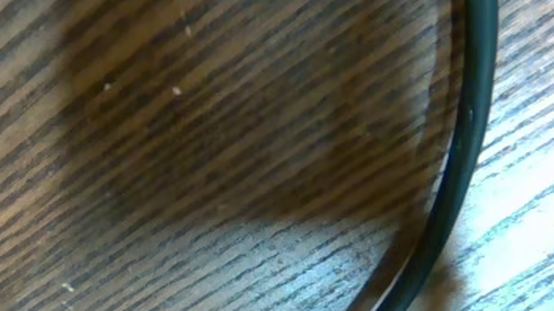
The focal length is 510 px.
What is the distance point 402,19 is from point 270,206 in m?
0.036

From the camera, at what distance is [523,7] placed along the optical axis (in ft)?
0.254

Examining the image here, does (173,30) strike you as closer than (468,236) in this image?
Yes

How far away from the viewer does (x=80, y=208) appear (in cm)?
8.2

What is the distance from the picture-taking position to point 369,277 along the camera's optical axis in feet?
0.314

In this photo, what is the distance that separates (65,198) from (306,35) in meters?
0.047

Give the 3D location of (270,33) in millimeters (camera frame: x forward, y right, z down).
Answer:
(74, -1, -17)

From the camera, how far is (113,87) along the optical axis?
0.075 meters

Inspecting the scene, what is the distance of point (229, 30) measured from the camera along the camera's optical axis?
7.3 cm

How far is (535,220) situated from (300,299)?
0.044 m

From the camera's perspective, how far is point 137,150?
0.079 m

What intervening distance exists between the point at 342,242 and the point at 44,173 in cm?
5.2

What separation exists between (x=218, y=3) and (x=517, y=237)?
67 millimetres

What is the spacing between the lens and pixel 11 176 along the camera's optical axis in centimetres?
7.8

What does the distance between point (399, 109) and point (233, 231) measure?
0.112 ft

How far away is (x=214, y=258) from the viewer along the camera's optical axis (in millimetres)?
90

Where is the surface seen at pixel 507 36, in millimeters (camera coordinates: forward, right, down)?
(79, 34, -17)

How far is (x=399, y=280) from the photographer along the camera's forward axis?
9.6 cm

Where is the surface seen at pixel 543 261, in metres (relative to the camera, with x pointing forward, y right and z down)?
(0.099, 0.049, 0.020)
